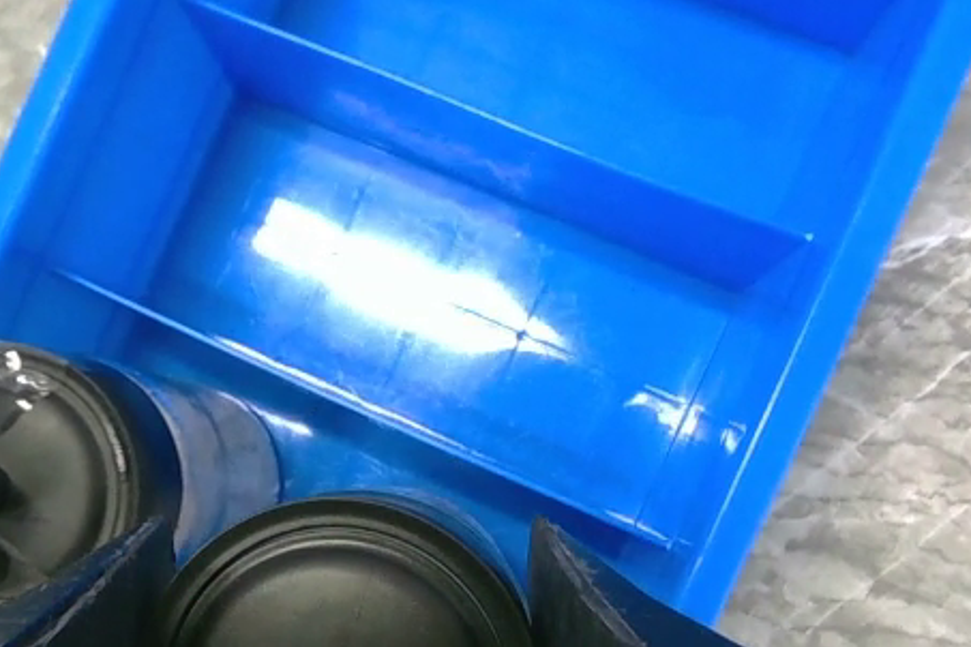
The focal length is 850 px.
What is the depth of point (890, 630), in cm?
25.5
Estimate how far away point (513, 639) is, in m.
0.124
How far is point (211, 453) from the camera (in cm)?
20.2
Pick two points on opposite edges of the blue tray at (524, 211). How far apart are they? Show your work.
Physical span ~ 19.8 cm
Opposite edges: (67, 17), (868, 285)
Span in pixels = sqrt((868 - 67)**2 + (285 - 17)**2) = 845 px
